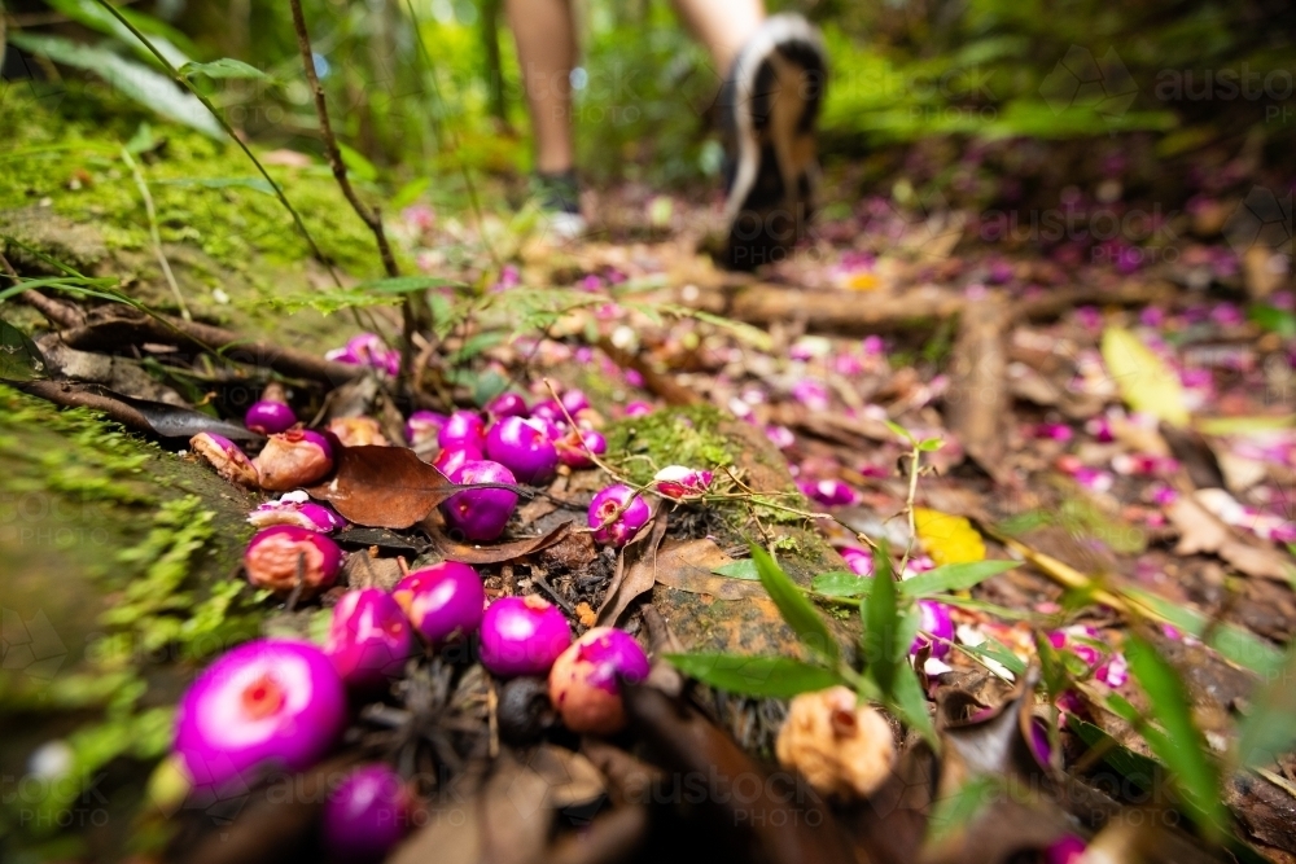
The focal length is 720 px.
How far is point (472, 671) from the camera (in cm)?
22.1
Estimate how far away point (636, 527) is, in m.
0.281
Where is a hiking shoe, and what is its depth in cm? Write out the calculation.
Pixel: (771, 140)
Endpoints: (753, 267), (787, 13)
Span in the image = sqrt((787 - 753)^2 + (267 - 13)^2) = 256 px
Actual span ≈ 24.6 cm
Distance from the camera = focal length * actual span / span in the image = 720 * 24.6 / 256 = 69.2 cm
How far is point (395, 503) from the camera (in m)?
0.270
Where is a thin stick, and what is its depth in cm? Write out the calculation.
Pixel: (156, 233)
Endpoints: (123, 147), (185, 320)
Span in the image = sqrt((185 - 123)^2 + (320 - 147)^2) = 184 px
Actual span ≈ 9.3 cm
Distance from the camera = focal length * actual span / span in the image = 720 * 9.3 / 184 = 36.4 cm
